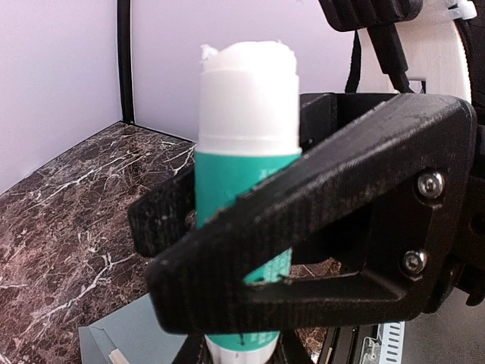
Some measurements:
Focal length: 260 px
- After rotating the picture half a turn, is the teal glue stick at [250, 98] on the right or left of the envelope at [129, 337]? Answer in JSON.
- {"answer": "left"}
- Dragging both straight at the camera, does the envelope at [129, 337] reach it before the teal glue stick at [250, 98]? Answer in JSON.
- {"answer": "no"}
- If a cursor that belongs on the envelope at [129, 337] sat on the teal glue stick at [250, 98] instead, which way would it be off, left or right? Answer in JSON.
- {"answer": "right"}
- Which is nearer to bumping into the bottom border of the picture: the envelope at [129, 337] or the teal glue stick at [250, 98]? Answer in JSON.
- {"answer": "the envelope"}
- With +z pointing forward from the camera, does the envelope at [129, 337] have the greater z coordinate compared with the teal glue stick at [250, 98]? Answer in JSON.
- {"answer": "yes"}
